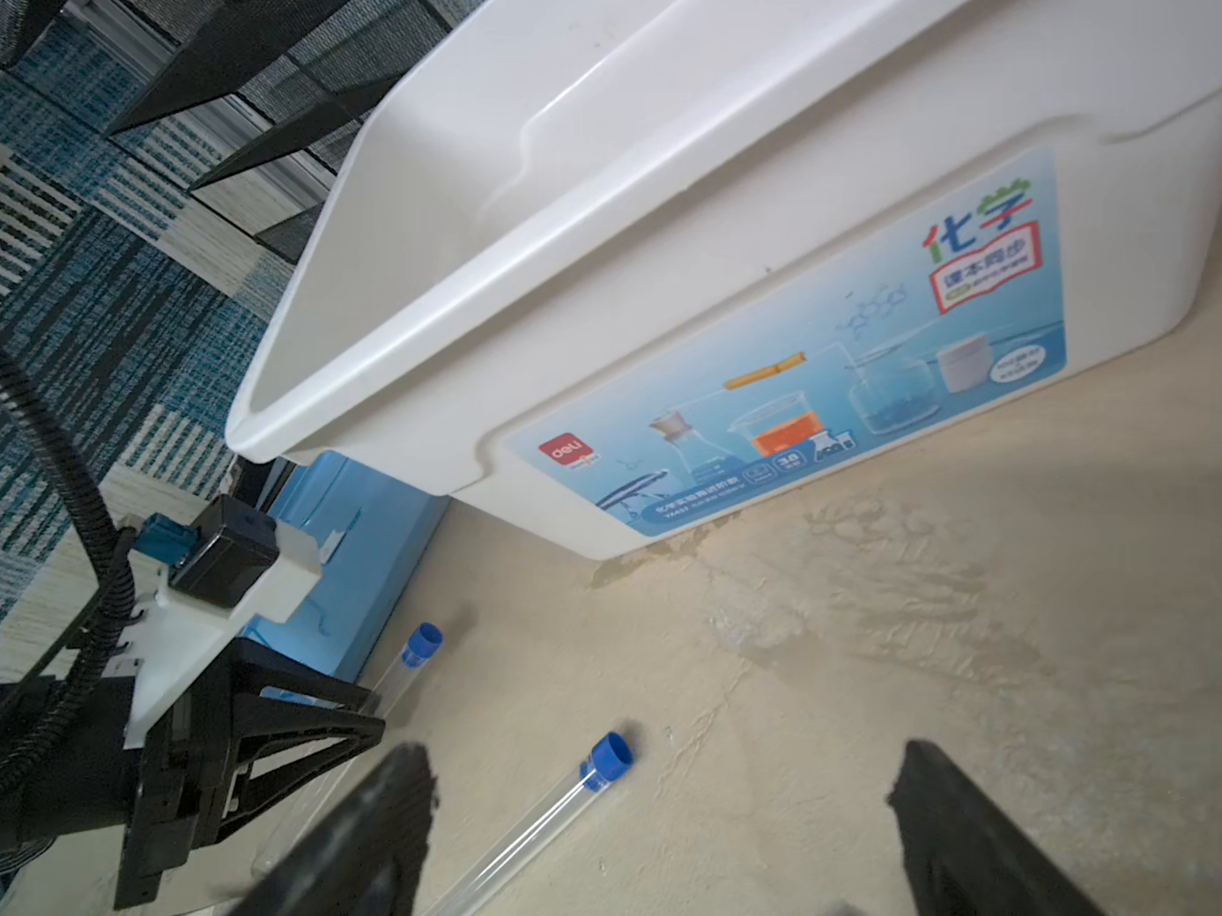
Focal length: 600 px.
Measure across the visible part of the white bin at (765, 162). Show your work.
Physical span ≈ 32.7 cm
Opposite edges: (312, 240), (1208, 240)
Span in the image = 1208 - 312 = 896 px
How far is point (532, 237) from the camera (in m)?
0.14
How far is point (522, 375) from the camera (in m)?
0.18
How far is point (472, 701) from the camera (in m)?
0.32
